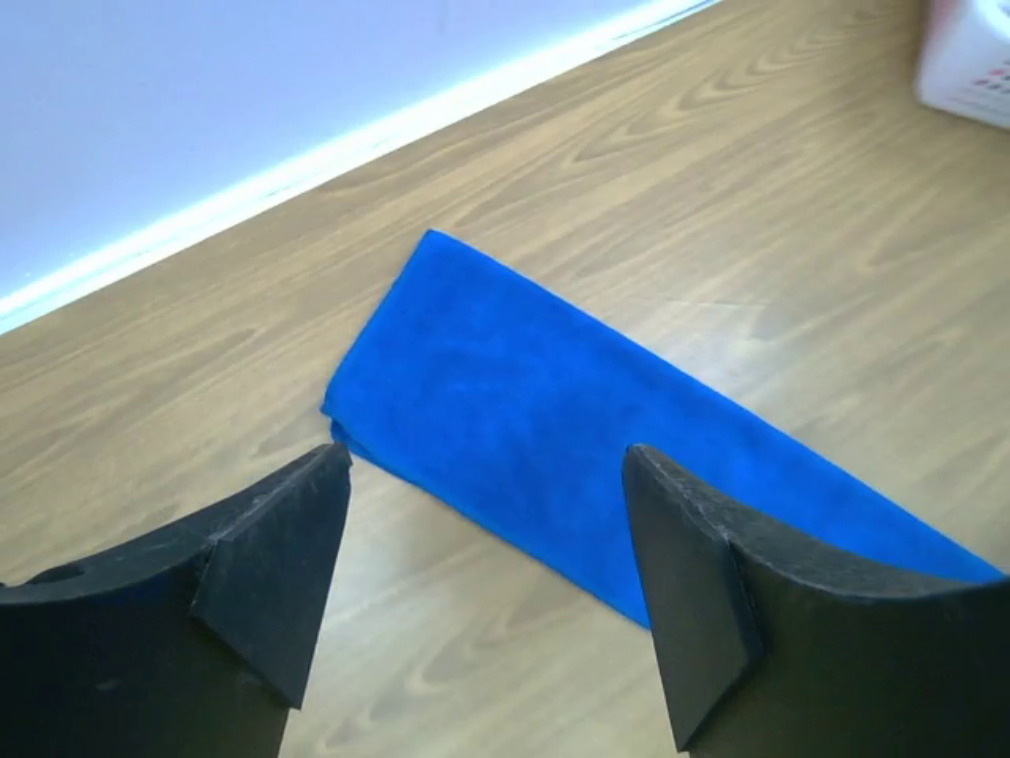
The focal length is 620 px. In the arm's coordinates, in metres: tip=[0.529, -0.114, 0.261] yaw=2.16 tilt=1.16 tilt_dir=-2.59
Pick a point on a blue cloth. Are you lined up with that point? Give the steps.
Blue cloth: pixel (478, 386)
Going straight down, the gripper lands at: (476, 518)
Offset right in the picture ≈ 0.001 m
Offset up in the picture ≈ 0.082 m
Picture right, in the arm's axes = (cos(yaw), sin(yaw)) = (cos(2.16), sin(2.16)) = (-0.556, 0.831)
Picture up, in the arm's axes = (-sin(yaw), cos(yaw)) = (-0.831, -0.556)
Move = offset right * picture right + offset up * picture up = 0.001 * (-0.556, 0.831) + 0.082 * (-0.831, -0.556) = (-0.069, -0.045) m
New position = tip + move = (0.529, -0.114) + (-0.069, -0.045) = (0.460, -0.159) m
Length of the move = sqrt((-0.069)^2 + (-0.045)^2) = 0.082 m
Lined up (within 0.02 m)? 0.082 >= 0.02, so no
